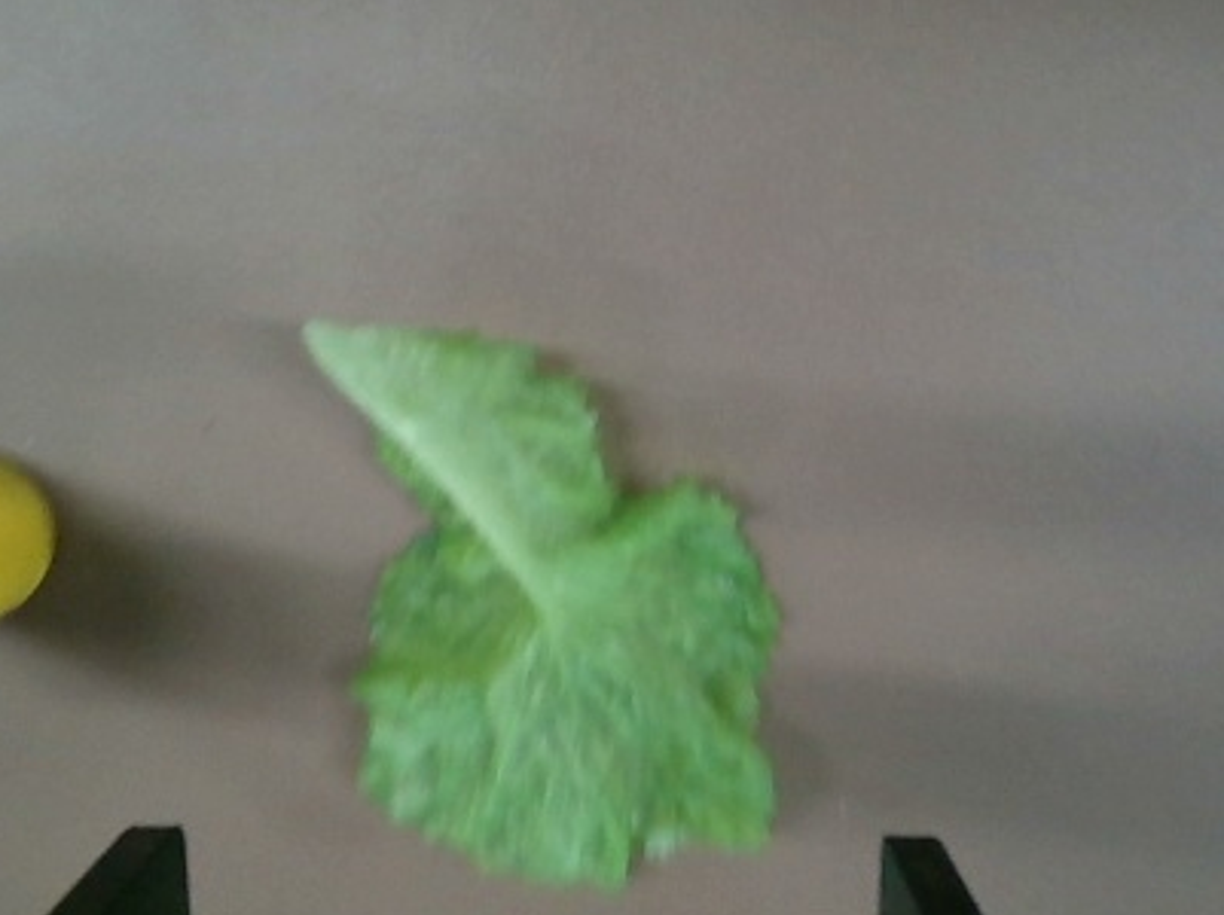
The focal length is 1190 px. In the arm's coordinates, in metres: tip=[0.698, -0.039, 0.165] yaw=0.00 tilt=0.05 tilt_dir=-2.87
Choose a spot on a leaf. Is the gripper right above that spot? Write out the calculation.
Leaf: at (569, 632)
Going straight down, the gripper lands at: (598, 599)
Error right in the picture ≈ -0.008 m
Error up in the picture ≈ -0.009 m
Picture right, in the arm's axes = (cos(yaw), sin(yaw)) = (cos(0.00), sin(0.00)) = (1.000, 0.000)
Picture up, in the arm's axes = (-sin(yaw), cos(yaw)) = (0.000, 1.000)
Move = error right × picture right + error up × picture up = -0.008 × (1.000, 0.000) + (-0.009) × (0.000, 1.000) = (-0.008, -0.009) m
New position = tip + move = (0.698, -0.039) + (-0.008, -0.009) = (0.690, -0.048) m
Length of the move = √((-0.008)² + (-0.009)²) = 0.012 m
Lined up (within 0.02 m)? 0.012 < 0.02, so yes
